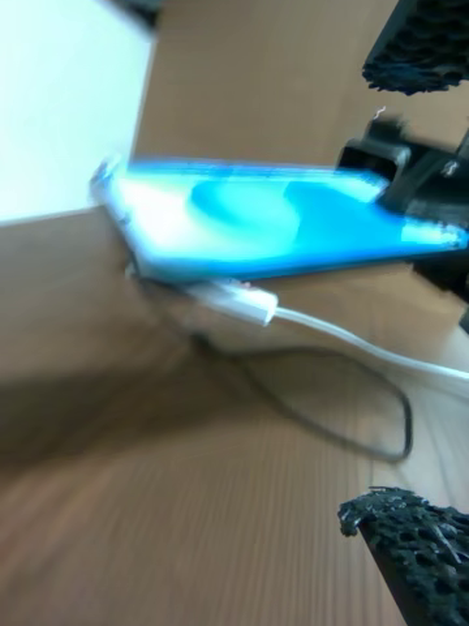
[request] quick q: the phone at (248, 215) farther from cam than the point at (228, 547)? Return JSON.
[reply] {"answer": false}
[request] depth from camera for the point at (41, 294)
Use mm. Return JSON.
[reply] {"answer_mm": 447}
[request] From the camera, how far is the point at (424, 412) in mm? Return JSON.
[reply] {"answer_mm": 466}
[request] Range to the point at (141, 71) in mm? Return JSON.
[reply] {"answer_mm": 877}
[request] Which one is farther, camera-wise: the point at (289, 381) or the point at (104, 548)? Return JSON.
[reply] {"answer": "point at (289, 381)"}
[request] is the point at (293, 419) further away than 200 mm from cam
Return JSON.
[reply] {"answer": true}
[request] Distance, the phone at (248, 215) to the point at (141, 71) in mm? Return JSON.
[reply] {"answer_mm": 888}
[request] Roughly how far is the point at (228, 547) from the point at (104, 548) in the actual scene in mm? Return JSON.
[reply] {"answer_mm": 66}
